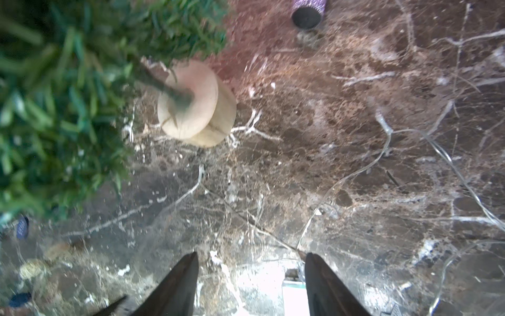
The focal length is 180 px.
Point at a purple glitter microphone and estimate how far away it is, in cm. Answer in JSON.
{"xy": [306, 18], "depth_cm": 20.7}
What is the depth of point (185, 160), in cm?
27.5
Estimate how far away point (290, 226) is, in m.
0.21
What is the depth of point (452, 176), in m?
0.16
